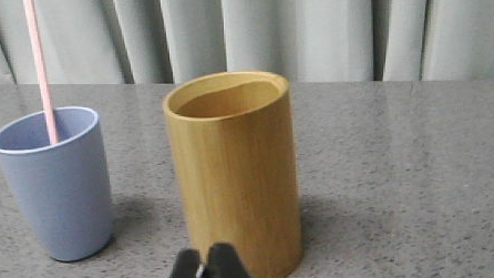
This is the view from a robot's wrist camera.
For the cup located at x=59, y=182, the width is 69 mm.
At full length, the cup located at x=59, y=182 measures close to 120 mm.
